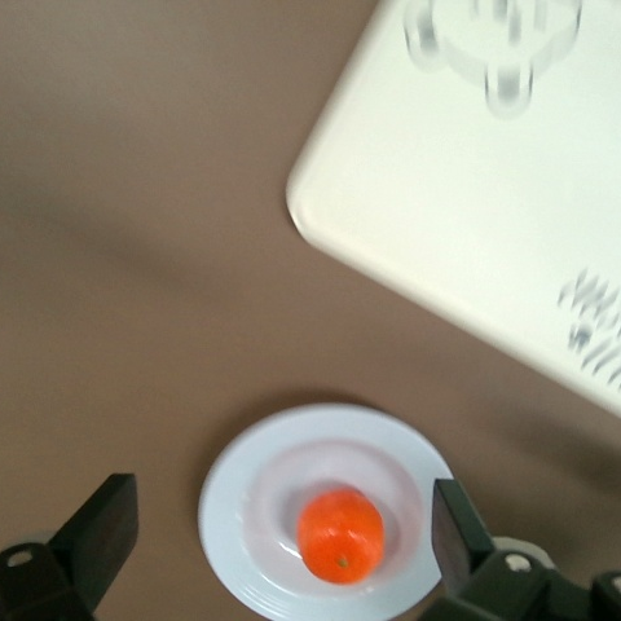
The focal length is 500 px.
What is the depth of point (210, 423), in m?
0.433
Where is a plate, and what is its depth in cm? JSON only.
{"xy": [305, 452], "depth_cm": 42.7}
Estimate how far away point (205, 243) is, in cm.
39.4
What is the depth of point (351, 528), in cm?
40.8
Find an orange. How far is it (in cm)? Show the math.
Location: (340, 529)
Endpoints: (298, 536), (383, 536)
Size in pixels = 383 - 298 = 85 px
Physical size ≈ 7.1 cm
Distance = focal length × physical size / size in pixels = 500 × 7.1 / 85 = 41.8 cm
